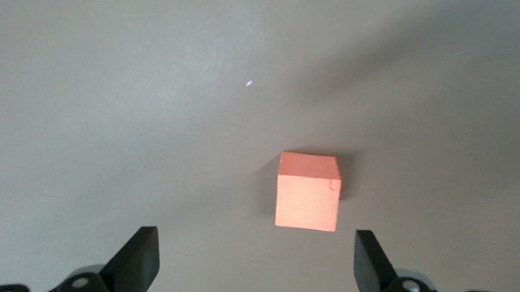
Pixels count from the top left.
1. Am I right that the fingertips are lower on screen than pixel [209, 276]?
no
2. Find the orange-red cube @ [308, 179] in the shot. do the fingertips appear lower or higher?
lower
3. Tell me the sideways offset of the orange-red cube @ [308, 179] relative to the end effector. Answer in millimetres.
40 millimetres to the right
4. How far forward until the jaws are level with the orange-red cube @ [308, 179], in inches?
about 6 inches
